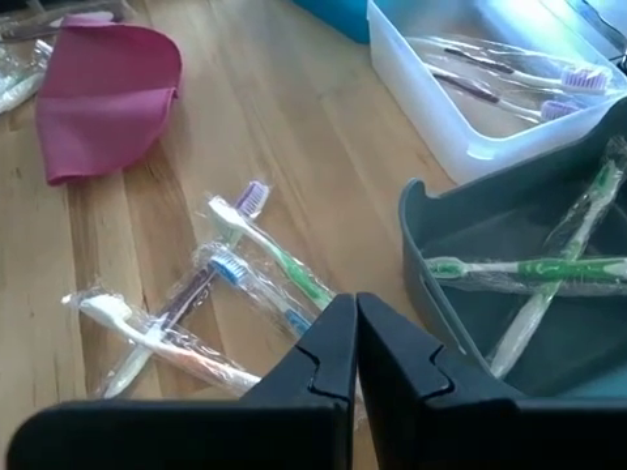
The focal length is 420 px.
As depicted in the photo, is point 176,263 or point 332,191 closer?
point 176,263

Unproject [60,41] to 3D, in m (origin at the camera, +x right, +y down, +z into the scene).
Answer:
(-0.226, -0.173, 0.378)

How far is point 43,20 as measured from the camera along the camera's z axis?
42.9cm

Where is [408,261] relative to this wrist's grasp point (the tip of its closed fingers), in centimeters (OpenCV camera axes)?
(4.4, -0.2, 14.3)

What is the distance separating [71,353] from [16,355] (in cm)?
3.5

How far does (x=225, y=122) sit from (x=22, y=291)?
20.0 cm

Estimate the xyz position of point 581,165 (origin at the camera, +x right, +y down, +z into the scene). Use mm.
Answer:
(191, -50, 296)

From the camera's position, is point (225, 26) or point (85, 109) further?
point (225, 26)

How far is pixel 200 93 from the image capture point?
386mm

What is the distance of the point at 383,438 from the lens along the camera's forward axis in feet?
0.259

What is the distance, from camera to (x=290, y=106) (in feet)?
1.232

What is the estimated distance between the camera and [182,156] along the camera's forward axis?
13.86 inches

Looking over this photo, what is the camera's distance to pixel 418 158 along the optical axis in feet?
1.131

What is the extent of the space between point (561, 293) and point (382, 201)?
0.136 m

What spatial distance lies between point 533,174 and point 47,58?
427 millimetres

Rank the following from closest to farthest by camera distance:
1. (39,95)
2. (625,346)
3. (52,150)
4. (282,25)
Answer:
1. (625,346)
2. (52,150)
3. (39,95)
4. (282,25)

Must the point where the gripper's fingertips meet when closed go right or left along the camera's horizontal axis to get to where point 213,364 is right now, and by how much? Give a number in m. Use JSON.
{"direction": "left", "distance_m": 0.074}

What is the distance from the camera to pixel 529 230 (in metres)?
0.301

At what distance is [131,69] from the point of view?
37.1cm

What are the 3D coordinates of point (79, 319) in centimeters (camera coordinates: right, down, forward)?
(-15.8, 5.7, 28.7)

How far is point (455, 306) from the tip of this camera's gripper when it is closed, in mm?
186

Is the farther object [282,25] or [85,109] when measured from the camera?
[282,25]

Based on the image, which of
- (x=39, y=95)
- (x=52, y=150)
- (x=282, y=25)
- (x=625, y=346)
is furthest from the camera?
(x=282, y=25)

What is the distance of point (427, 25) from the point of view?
0.394 metres

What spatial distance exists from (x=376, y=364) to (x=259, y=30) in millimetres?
422

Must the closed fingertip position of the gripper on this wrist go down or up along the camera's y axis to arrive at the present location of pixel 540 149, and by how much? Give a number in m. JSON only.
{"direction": "up", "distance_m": 0.076}

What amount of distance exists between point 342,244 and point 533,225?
0.138 m
